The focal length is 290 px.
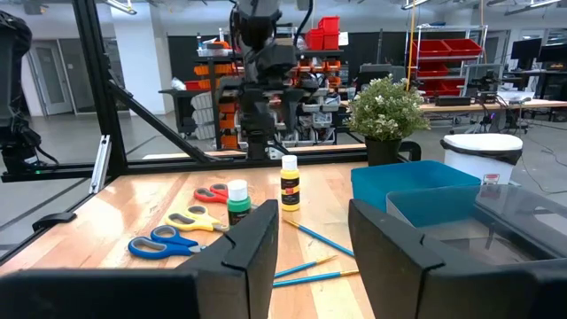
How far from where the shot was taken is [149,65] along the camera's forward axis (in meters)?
4.68

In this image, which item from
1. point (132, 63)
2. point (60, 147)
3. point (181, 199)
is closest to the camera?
point (181, 199)

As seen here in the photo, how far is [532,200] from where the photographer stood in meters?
0.37

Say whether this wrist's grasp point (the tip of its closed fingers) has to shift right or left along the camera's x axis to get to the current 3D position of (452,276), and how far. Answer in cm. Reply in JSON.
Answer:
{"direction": "right", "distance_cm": 2.0}

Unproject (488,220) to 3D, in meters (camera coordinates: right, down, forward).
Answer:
(0.314, 0.090, 0.440)

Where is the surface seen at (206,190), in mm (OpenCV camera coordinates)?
(-166, 59, 608)

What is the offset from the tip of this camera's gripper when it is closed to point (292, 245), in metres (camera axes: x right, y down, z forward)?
(0.001, 0.104, 0.316)

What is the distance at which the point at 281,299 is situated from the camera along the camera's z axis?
1.057ft

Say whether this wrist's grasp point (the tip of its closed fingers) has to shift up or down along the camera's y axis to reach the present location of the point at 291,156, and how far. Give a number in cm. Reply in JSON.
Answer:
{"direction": "up", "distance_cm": 2.9}

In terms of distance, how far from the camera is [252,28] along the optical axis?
0.46 m

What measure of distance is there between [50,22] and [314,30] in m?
4.56

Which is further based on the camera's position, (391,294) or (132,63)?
(132,63)

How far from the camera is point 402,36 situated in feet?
14.89

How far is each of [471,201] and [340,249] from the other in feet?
0.75

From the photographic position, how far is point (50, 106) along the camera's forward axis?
471.8 centimetres

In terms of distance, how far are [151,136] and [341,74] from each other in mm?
2664

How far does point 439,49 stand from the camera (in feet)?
13.27

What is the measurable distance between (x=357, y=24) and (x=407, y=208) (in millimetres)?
4811

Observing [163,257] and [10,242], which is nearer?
[163,257]

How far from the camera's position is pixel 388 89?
0.65 meters

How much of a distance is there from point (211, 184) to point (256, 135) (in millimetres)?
179

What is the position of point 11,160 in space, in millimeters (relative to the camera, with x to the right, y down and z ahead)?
(-678, -4, 707)

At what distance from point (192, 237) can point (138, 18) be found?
5154mm

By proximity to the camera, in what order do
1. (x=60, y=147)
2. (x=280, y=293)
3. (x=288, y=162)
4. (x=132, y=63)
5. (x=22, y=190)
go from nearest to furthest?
(x=280, y=293)
(x=288, y=162)
(x=22, y=190)
(x=60, y=147)
(x=132, y=63)

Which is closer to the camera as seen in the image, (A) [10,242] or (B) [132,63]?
(A) [10,242]

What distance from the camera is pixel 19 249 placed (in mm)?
434

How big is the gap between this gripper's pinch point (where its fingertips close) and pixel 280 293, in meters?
0.26
